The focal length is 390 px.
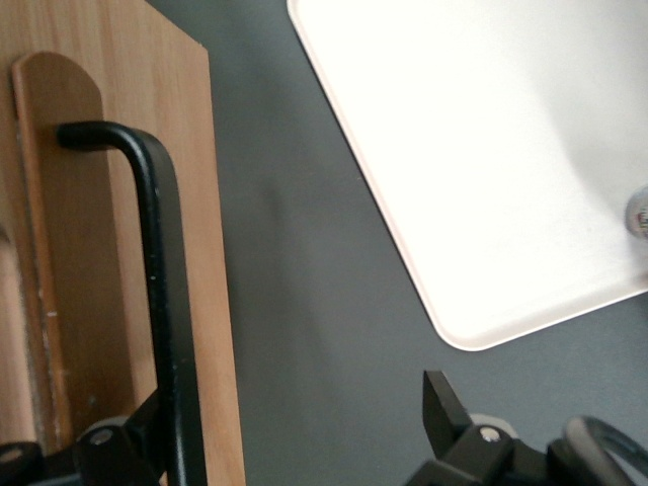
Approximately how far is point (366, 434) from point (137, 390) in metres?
0.309

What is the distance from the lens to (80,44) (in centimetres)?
13.6

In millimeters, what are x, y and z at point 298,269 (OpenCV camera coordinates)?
(-31, 27, 392)

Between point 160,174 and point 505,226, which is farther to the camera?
point 505,226

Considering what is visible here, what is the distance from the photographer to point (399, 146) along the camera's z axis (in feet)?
1.169

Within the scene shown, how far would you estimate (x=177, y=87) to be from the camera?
0.196m

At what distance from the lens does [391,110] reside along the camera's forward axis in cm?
35.4

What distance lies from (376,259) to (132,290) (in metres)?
0.255

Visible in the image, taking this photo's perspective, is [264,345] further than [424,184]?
Yes

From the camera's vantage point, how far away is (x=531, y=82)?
1.082ft

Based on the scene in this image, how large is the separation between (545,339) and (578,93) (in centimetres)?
21.6

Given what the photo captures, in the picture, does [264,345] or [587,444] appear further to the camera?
[264,345]

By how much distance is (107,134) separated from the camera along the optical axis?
0.379ft

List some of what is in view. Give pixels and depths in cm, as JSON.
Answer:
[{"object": "handle", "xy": [163, 304], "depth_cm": 11.3}]

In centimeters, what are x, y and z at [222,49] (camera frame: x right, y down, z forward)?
(-10.4, -19.0, 37.9)

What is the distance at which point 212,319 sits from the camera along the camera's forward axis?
0.206 m

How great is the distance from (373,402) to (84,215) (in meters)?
0.339

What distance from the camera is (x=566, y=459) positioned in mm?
86
